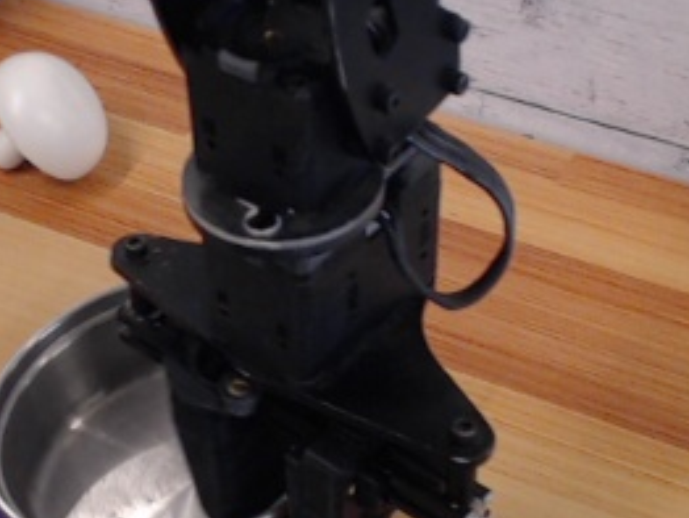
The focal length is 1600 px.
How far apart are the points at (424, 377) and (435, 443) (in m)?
0.02
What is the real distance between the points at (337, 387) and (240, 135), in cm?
6.3
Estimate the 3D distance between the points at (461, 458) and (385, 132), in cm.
6.9
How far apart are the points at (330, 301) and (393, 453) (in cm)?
4.0
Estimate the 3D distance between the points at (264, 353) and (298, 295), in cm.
2.4
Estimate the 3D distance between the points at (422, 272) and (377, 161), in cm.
5.7
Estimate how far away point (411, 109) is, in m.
0.30
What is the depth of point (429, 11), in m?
0.29
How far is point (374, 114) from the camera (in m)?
0.29
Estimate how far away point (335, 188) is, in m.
0.31
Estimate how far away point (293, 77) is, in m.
0.28
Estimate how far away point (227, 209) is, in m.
0.31
